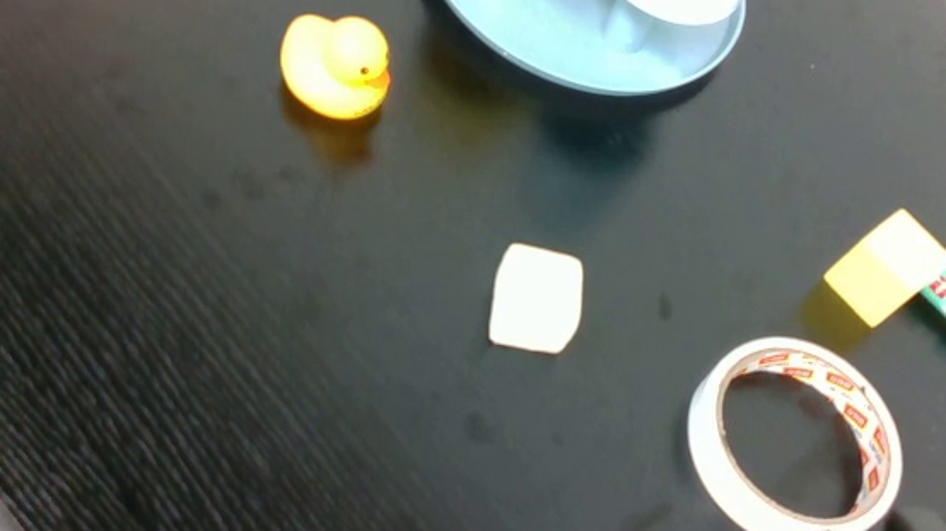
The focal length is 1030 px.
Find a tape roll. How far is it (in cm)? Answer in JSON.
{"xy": [798, 361], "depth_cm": 47.9}
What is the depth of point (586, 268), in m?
0.497
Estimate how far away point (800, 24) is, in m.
0.639
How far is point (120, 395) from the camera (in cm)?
40.3
